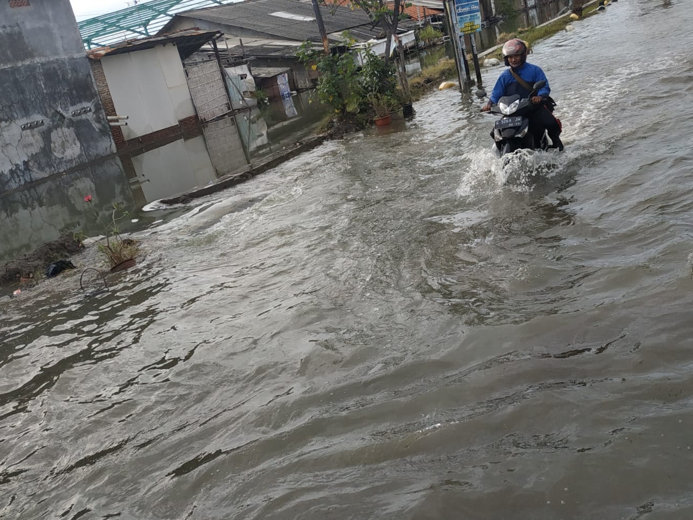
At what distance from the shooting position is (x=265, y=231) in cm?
901

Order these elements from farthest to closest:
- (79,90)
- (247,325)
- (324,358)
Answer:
(79,90), (247,325), (324,358)

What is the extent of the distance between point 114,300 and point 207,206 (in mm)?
4150

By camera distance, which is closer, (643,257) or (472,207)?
(643,257)

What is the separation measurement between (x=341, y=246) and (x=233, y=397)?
3.13 m

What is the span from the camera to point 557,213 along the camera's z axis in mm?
6595

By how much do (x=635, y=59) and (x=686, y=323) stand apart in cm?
1353

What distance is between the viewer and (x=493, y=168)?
8.44 meters

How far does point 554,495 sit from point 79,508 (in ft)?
8.56

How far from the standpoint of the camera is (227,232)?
31.4 feet

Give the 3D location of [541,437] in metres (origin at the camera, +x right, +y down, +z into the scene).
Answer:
(0.98, 0.89, 3.21)

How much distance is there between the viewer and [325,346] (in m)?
4.94

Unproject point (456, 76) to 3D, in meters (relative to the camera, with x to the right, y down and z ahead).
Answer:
(3.77, -6.27, 21.63)

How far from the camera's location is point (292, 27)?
3829cm

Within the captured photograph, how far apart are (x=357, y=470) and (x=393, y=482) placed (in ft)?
0.83

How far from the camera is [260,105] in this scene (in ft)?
105

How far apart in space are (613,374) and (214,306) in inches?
163

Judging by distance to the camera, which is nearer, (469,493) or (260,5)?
(469,493)

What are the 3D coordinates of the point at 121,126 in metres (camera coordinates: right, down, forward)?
(-9.00, -5.38, 25.88)

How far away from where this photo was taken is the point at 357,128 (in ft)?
54.7

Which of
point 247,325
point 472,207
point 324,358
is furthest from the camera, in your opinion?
point 472,207

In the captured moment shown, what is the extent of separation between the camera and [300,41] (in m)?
35.3
